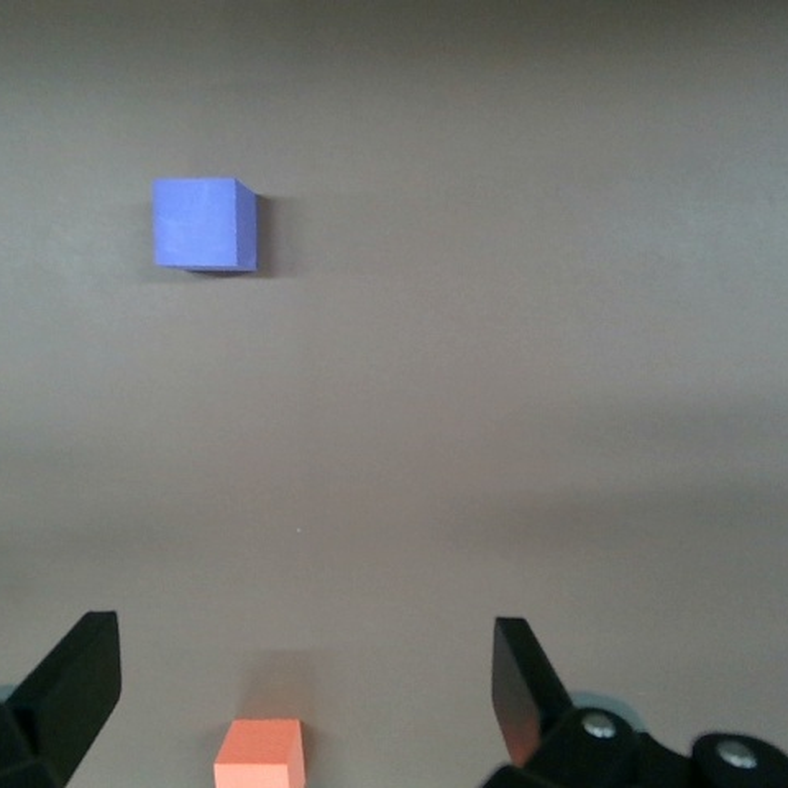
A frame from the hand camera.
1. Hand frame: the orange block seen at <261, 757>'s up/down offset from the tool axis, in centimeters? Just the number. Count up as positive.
-27.7
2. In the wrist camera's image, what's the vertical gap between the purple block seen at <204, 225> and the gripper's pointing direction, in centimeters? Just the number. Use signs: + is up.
14.6
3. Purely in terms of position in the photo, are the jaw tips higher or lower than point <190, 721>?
higher
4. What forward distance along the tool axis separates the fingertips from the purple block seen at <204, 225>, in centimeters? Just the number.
30.0
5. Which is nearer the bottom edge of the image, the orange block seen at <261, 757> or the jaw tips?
the orange block seen at <261, 757>
